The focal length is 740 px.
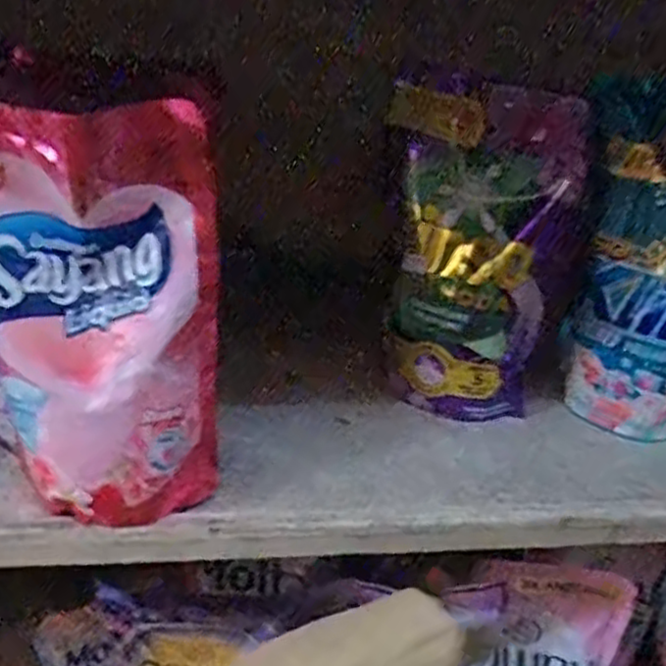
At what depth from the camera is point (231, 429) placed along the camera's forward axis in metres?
0.512

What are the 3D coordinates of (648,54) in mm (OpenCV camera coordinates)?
(154, -136, 368)

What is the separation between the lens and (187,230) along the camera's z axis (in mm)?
389

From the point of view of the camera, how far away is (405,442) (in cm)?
51.2

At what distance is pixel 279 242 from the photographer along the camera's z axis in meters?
0.538

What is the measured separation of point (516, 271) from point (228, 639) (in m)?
0.328

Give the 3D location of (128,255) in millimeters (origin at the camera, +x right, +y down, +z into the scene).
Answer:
(-107, -41, 390)

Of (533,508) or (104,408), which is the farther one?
(533,508)

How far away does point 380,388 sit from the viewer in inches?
21.50

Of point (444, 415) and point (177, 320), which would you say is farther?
point (444, 415)

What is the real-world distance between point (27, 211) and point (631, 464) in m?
0.420

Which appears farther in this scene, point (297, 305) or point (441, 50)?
point (297, 305)

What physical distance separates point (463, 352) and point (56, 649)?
0.395 m

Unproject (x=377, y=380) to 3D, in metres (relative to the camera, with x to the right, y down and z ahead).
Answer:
(0.032, 0.035, 0.544)

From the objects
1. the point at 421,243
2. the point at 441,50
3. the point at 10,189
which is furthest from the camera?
the point at 421,243

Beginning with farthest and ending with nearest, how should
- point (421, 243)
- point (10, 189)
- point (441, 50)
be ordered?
point (421, 243) → point (441, 50) → point (10, 189)

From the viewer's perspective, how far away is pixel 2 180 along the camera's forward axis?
1.230 feet

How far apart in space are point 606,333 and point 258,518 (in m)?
0.279

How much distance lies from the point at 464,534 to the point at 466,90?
10.81 inches

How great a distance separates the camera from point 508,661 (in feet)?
1.912

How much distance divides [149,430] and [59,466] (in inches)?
2.06

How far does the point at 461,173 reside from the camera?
494 mm

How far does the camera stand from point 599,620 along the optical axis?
22.27 inches
